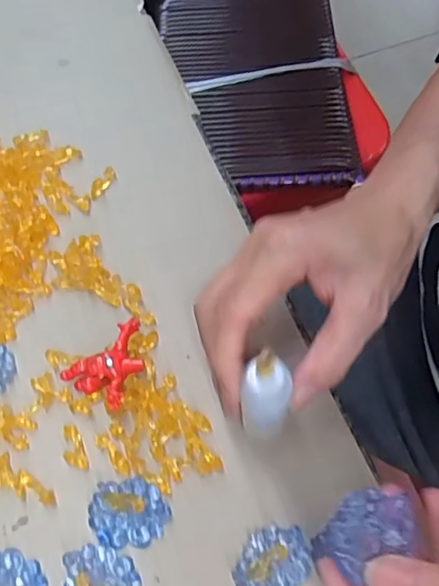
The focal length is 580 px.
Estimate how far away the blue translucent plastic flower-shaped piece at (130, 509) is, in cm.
28.2
